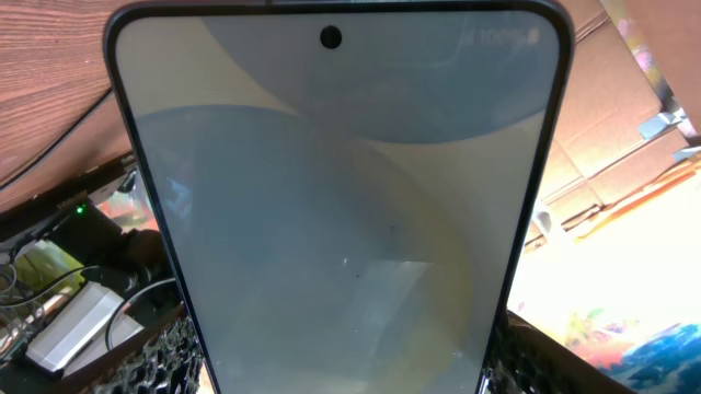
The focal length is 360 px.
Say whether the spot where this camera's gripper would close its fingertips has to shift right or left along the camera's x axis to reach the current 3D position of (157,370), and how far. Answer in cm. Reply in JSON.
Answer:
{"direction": "left", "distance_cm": 3.8}

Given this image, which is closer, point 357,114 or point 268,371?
point 357,114

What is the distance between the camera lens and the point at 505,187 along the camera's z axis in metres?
0.07

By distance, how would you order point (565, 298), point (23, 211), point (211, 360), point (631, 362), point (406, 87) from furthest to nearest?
point (631, 362) > point (565, 298) > point (23, 211) > point (211, 360) > point (406, 87)

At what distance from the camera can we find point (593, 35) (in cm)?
76.1

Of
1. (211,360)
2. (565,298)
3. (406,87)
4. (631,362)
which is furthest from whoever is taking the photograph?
(631,362)

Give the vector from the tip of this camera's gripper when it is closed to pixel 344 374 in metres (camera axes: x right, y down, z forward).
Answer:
(-0.001, 0.015, 0.001)

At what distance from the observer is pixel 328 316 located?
0.09m

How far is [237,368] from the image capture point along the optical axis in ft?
0.31

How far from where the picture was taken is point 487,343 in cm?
8.9

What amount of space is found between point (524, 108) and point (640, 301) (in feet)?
4.32

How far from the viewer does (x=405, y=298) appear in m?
0.08

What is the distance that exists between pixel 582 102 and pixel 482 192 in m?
0.94

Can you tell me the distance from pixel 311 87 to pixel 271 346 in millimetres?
66

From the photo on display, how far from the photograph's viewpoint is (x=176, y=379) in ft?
0.27

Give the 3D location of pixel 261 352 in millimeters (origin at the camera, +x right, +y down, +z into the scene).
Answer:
(-24, 41, 93)

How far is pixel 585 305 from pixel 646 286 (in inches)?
6.60

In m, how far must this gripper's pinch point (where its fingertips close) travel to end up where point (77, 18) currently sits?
0.28

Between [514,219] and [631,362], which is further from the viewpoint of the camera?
[631,362]

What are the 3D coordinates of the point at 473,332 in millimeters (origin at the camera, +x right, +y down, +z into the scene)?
(30, 33, 88)

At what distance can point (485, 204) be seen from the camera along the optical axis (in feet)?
0.23

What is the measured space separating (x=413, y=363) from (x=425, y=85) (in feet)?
0.23

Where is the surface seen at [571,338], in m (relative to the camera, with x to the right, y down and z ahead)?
(0.709, 0.456, 1.138)

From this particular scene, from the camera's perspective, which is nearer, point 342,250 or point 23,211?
point 342,250

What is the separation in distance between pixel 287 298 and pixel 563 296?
3.996 feet

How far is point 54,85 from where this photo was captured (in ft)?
0.91

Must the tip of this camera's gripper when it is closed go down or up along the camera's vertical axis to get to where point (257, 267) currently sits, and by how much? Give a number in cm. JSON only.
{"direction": "up", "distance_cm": 1.8}
